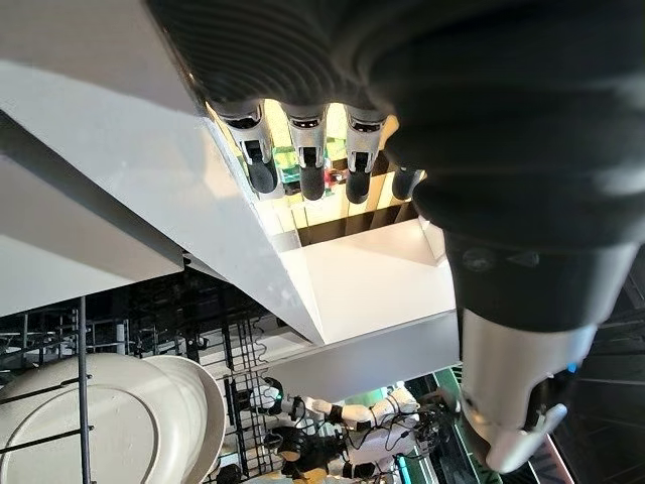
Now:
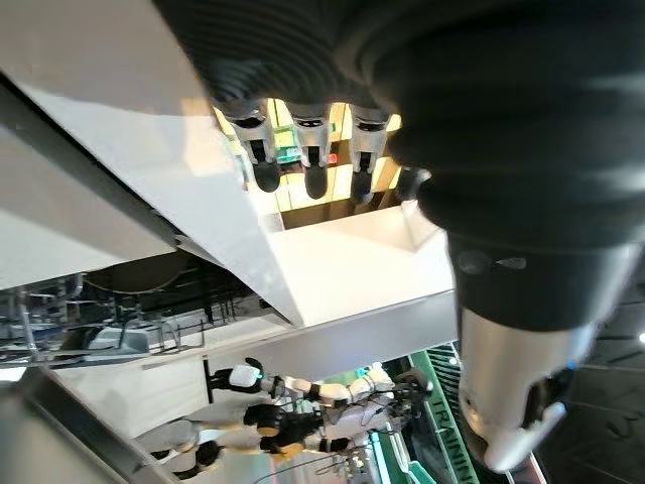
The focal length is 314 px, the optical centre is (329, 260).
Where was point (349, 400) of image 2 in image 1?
[372, 423]
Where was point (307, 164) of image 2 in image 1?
moved
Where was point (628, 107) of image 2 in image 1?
on the gripper
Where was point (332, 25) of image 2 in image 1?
on the gripper
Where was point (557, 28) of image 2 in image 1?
on the gripper
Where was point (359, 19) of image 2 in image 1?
on the gripper
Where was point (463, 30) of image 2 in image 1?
on the gripper
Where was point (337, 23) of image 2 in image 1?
on the gripper
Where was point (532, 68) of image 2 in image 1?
on the gripper
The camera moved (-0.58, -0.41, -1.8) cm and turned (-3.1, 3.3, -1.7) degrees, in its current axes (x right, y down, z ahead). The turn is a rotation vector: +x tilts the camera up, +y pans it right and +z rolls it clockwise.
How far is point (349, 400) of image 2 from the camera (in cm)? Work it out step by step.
Same point in image 1: (372, 423)
Lens distortion: small
Without the rotation = (372, 423) rotated by (3.1, -3.3, 1.7) degrees = (348, 402)
Disparity in y = 402 - 400 = 2 px, too small to triangulate
Depth ~ 121.7 cm
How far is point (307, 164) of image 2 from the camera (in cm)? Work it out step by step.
Same point in image 1: it moved, so can't triangulate
Depth ~ 16.3 cm
